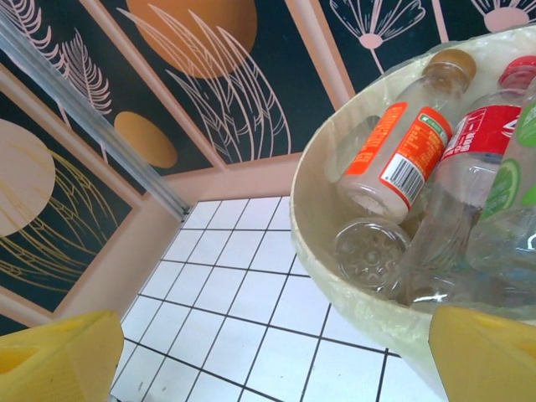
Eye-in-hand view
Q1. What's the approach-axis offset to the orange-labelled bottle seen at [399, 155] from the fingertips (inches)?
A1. I'd say 6.6 in.

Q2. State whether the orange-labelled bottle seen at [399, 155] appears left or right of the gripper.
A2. Right!

